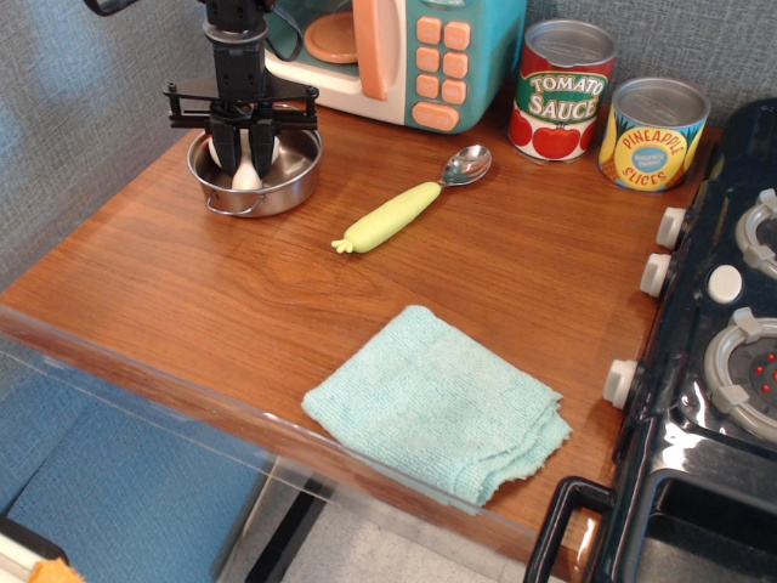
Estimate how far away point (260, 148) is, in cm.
51.5
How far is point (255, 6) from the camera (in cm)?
45.2
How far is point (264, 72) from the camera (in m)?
0.510
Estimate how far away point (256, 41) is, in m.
0.458
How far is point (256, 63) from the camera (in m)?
0.472
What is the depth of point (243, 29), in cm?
45.3
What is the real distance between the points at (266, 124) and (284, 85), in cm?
3.0
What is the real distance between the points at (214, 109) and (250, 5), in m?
0.083
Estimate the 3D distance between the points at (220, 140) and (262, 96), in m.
0.044
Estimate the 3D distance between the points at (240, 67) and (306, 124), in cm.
6.2
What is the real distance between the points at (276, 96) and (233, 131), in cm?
4.4
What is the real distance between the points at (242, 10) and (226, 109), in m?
0.080
